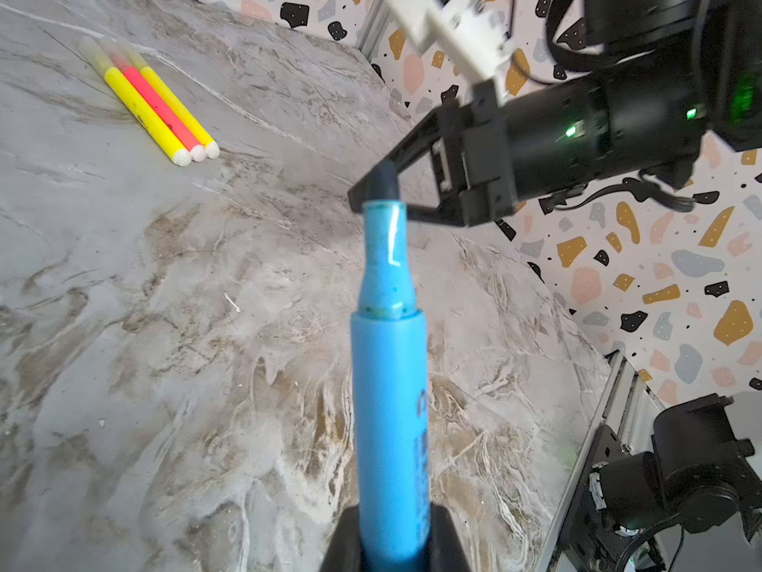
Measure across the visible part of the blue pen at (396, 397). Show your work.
True size ≈ 1.3 cm
Edges: (354, 399), (426, 396)
Size in the image = √((426 − 354)² + (399 − 396)²) = 72 px
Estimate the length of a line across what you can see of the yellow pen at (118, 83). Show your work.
True size ≈ 14.5 cm
Edges: (81, 40), (187, 164)
Size in the image = √((187 − 81)² + (164 − 40)²) = 163 px
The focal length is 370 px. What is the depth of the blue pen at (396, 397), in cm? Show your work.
Depth = focal length × true size / size in the image = 370 × 1.3 / 72 = 6.7 cm
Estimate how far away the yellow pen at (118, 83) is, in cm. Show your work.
Depth = focal length × true size / size in the image = 370 × 14.5 / 163 = 32.9 cm
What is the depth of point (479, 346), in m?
0.44
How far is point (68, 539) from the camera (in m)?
0.18
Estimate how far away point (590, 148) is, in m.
0.21
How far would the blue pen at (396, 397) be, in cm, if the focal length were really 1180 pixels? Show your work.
Depth = focal length × true size / size in the image = 1180 × 1.3 / 72 = 21.3 cm
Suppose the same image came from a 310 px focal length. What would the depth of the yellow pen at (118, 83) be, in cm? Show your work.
Depth = focal length × true size / size in the image = 310 × 14.5 / 163 = 27.6 cm
